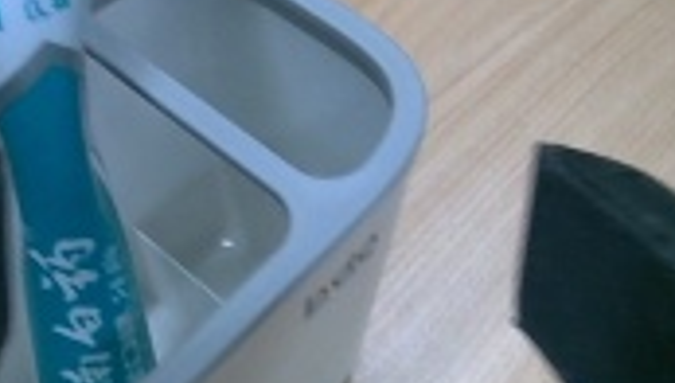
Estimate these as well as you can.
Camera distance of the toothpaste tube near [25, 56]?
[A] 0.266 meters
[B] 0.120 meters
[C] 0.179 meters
B
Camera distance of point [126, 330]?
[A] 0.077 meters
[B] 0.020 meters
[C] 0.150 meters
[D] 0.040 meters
C
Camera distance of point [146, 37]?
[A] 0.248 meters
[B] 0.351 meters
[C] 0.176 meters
C
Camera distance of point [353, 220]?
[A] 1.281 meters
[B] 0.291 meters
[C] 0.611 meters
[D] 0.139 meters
D
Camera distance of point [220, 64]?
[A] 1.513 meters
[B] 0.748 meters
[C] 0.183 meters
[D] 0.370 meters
C
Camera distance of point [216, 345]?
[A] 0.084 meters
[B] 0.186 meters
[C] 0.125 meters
C
